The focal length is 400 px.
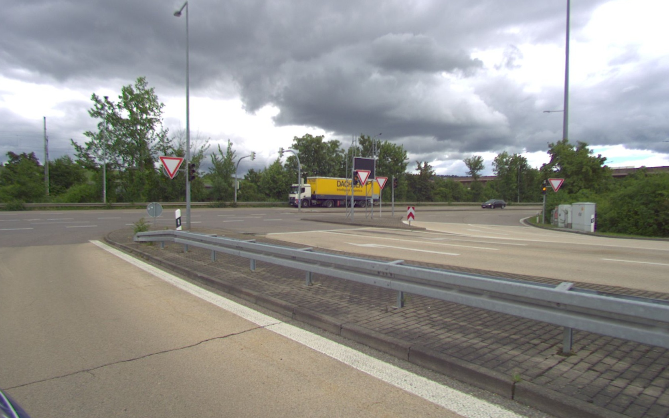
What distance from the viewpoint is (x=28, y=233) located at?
60.1ft

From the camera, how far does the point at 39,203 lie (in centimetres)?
3842

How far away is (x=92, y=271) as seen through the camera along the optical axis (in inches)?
355

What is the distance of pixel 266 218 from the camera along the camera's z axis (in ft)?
102

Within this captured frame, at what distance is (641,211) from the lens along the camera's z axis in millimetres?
22416

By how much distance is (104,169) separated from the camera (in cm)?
4218

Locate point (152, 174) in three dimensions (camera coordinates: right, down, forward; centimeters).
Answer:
(-2145, -398, 4675)

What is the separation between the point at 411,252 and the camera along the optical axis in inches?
471

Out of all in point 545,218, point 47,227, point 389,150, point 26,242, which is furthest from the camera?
point 389,150

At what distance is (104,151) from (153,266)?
1614 inches

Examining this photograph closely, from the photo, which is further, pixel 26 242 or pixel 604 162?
pixel 604 162

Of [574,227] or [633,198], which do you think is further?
[574,227]

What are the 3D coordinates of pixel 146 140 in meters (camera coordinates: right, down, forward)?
(-22.17, -7.84, 46.80)

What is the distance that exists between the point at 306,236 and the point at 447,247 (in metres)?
6.83

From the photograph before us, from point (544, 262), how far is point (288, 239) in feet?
30.6

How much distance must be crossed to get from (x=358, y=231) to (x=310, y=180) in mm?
35128

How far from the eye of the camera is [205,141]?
168ft

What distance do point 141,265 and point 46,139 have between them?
148 feet

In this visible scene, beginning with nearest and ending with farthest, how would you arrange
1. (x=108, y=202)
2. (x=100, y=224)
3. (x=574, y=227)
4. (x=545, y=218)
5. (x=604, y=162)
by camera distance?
(x=100, y=224)
(x=574, y=227)
(x=604, y=162)
(x=545, y=218)
(x=108, y=202)

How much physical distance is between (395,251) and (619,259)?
5630 millimetres

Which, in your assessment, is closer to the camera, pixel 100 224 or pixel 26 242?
pixel 26 242

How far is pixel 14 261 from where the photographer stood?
10.5 metres

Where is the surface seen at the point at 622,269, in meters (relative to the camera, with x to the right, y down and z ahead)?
(5.96, 1.21, 8.36)
